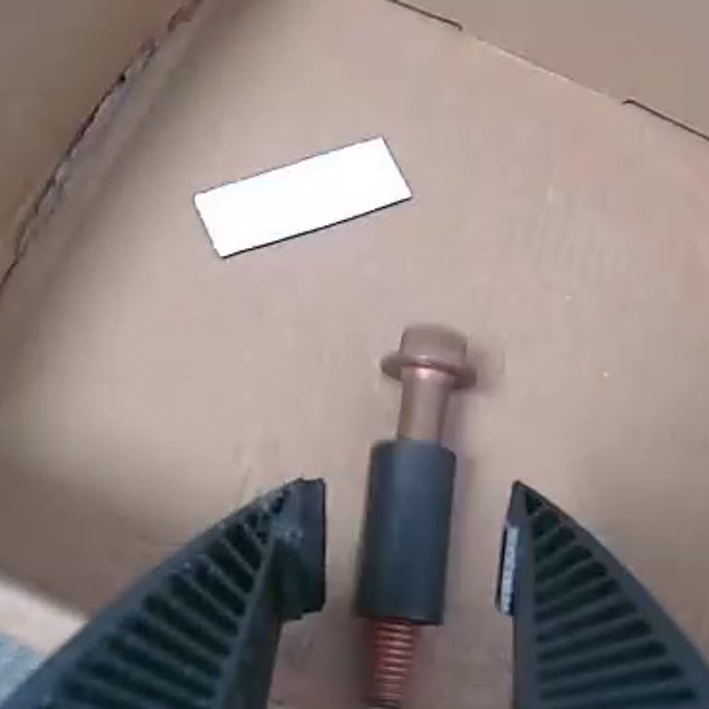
What's the real length of the white label at column 302, row 195, longest dimension? A rough figure will do. Answer: ~5 cm
Distance of the white label at column 302, row 195 from the lens? A rough figure will do. Answer: ~21 cm
